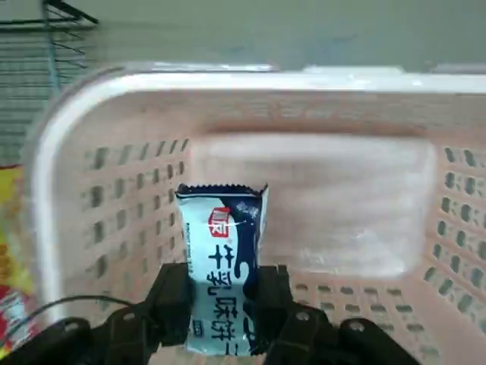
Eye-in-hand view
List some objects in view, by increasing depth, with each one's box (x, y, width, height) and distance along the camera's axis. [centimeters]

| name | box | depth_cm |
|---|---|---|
| pink plastic basket | [26, 65, 460, 299] | 16.9 |
| yellow snack bag | [0, 167, 36, 192] | 29.5 |
| metal wire rack | [0, 0, 99, 166] | 30.1 |

